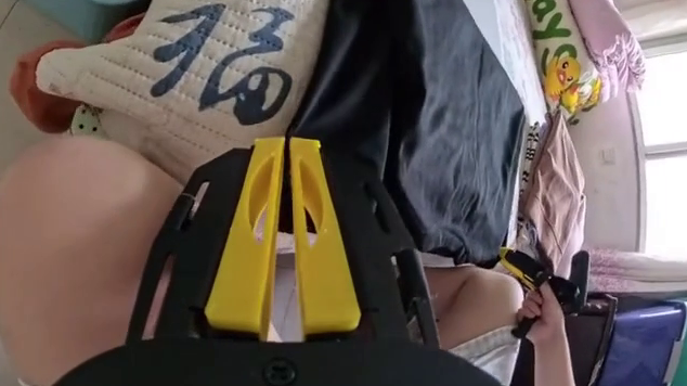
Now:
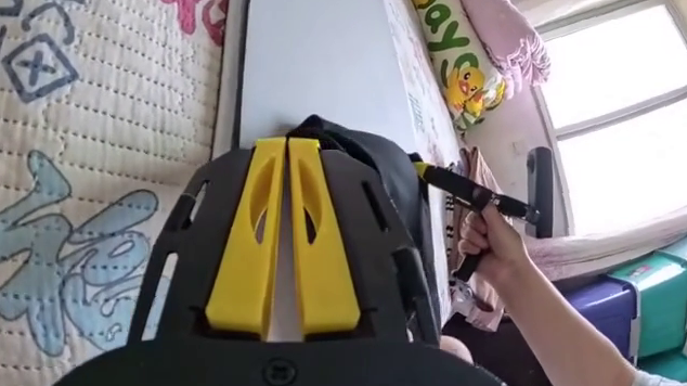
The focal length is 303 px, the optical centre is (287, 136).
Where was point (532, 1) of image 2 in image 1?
[636, 12]
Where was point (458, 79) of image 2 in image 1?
[557, 67]
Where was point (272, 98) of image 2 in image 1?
out of view
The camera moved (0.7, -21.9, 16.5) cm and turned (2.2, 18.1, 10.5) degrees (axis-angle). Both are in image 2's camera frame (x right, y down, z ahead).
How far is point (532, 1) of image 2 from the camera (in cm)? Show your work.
In image 1: (636, 12)
Lens distortion: too large to triangulate
Estimated depth ≈ 157.7 cm
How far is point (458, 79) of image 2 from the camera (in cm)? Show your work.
In image 1: (557, 67)
Lens distortion: too large to triangulate
Estimated depth ≈ 136.6 cm
